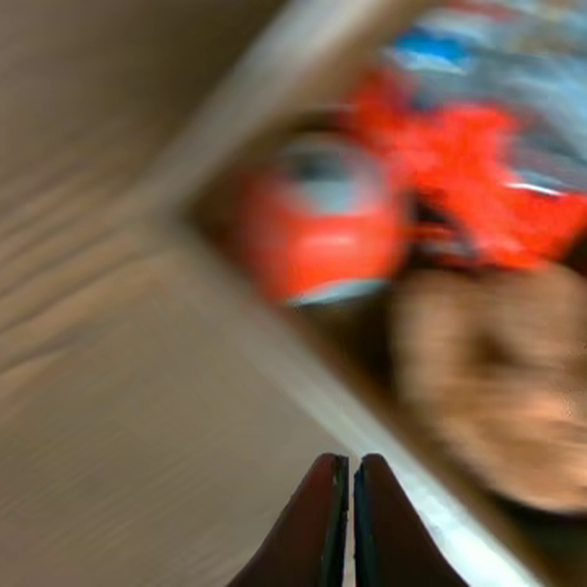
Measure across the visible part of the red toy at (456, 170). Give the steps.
True span ≈ 8.7 cm
Opposite edges: (366, 80), (547, 261)
Span in the image = √((547 − 366)² + (261 − 80)²) = 256 px
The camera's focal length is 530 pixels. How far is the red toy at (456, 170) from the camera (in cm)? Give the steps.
Depth = focal length × true span / span in the image = 530 × 8.7 / 256 = 18.0 cm
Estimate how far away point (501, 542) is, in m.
0.17
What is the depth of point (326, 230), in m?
0.16
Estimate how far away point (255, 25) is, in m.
0.24
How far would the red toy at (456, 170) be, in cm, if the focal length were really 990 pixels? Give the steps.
Depth = focal length × true span / span in the image = 990 × 8.7 / 256 = 33.6 cm
